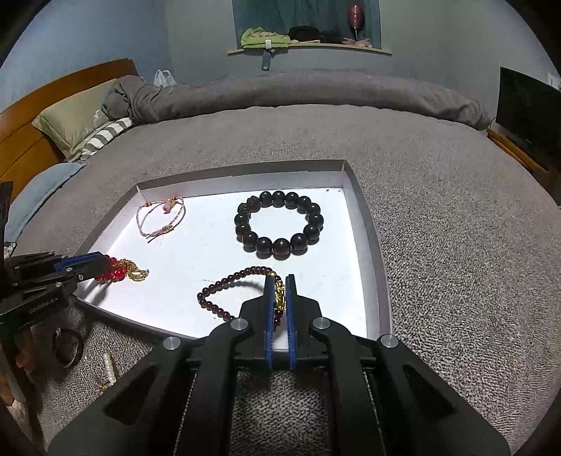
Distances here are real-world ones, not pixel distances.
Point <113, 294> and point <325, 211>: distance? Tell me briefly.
Straight-line distance, point <113, 294> to point <325, 211>: 22.9 cm.

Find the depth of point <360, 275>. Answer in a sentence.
From where the picture was taken, point <360, 275> is about 15.0 cm away.

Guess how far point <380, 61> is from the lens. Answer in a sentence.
In this image, the depth of point <380, 61> is roughly 144.5 cm.

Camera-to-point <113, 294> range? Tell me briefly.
In camera coordinates, point <113, 294> has a depth of 15.9 cm.

